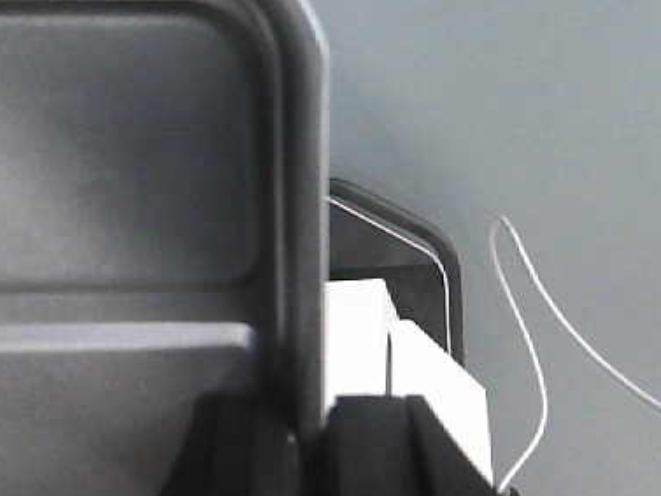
Could you estimate how far the spot at pixel (32, 132) is from the camera in cm? Round it.
about 11 cm
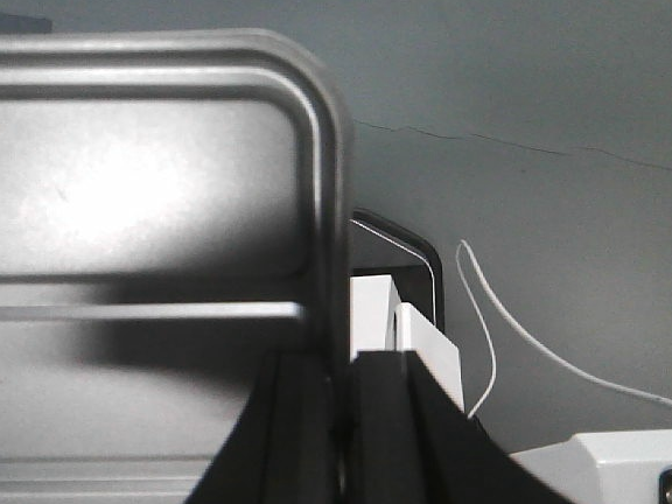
Could you estimate how far the spot at pixel (240, 176) is from the camera in cm? Round it.
about 12 cm
